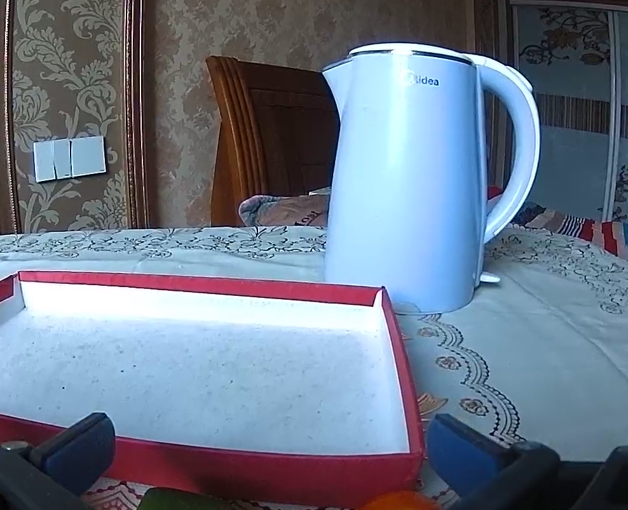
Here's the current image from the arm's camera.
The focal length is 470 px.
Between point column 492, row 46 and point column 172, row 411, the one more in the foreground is point column 172, row 411.
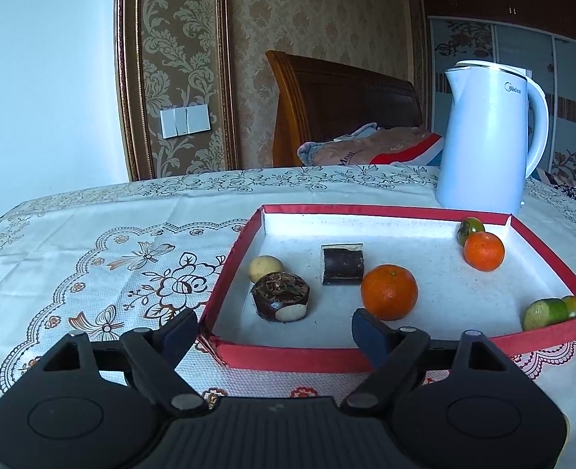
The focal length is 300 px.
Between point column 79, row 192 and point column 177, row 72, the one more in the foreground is point column 79, row 192.
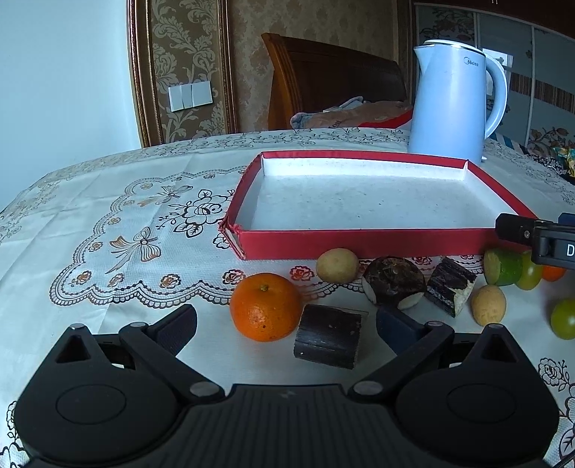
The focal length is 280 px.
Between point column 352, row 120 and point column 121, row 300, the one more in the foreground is point column 121, row 300.
